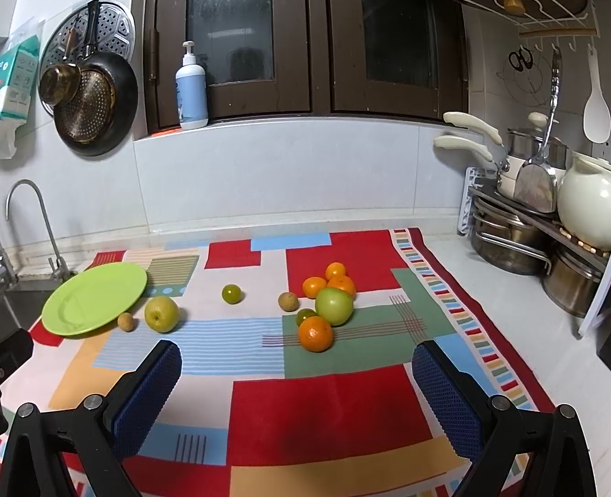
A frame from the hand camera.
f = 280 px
From the look of it, pixel <345, 401> is 25 cm from the camera.
From the viewpoint of this photo, pixel <374, 330> is 34 cm away.
In terms of distance to the camera, between pixel <422, 424> and pixel <339, 361> the larger belongs to pixel <339, 361>.
The image puts pixel <507, 100> at a depth of 49 cm.
Along the camera's viewing axis, pixel <215, 336> is 34 cm out.
The depth of pixel <531, 198> is 38 cm.
Straight-line distance, pixel <531, 198> to pixel <215, 336>: 56 cm.
